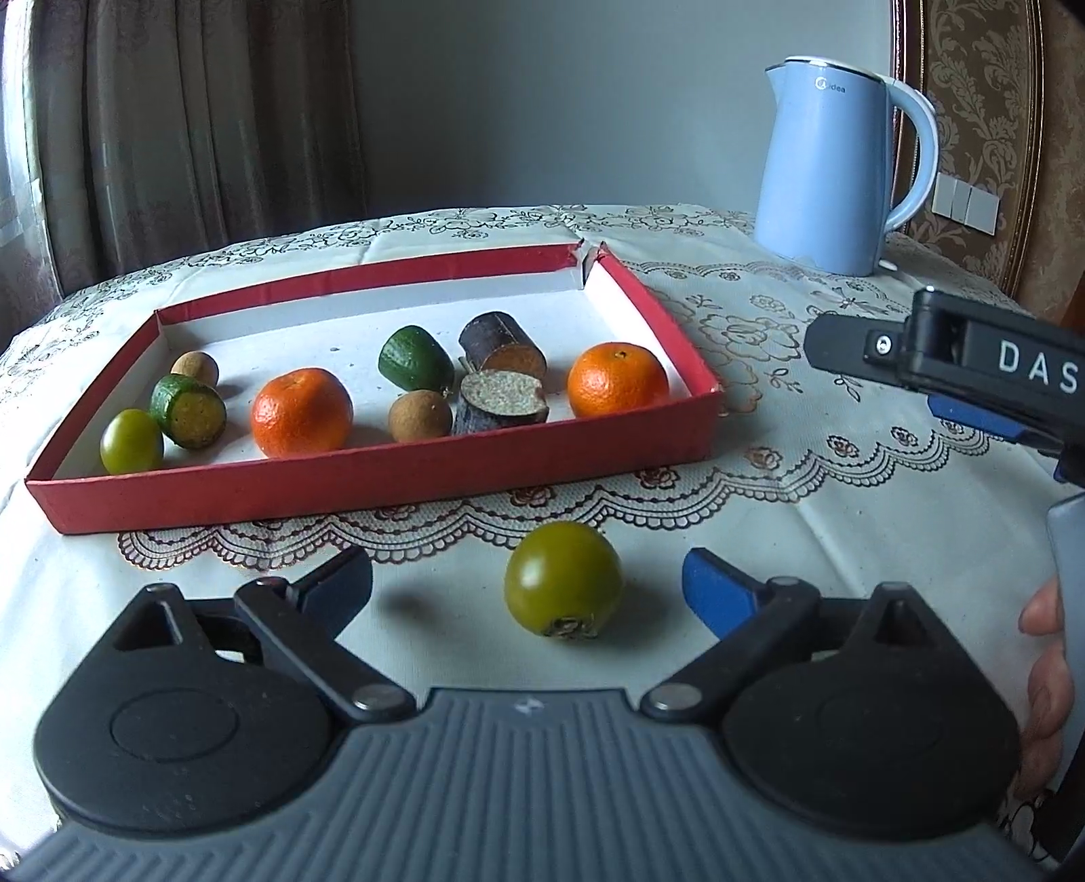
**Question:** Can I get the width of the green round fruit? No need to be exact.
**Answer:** About 34 mm

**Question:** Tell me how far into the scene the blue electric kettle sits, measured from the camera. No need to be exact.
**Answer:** About 389 mm

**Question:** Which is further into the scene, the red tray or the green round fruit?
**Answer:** The red tray

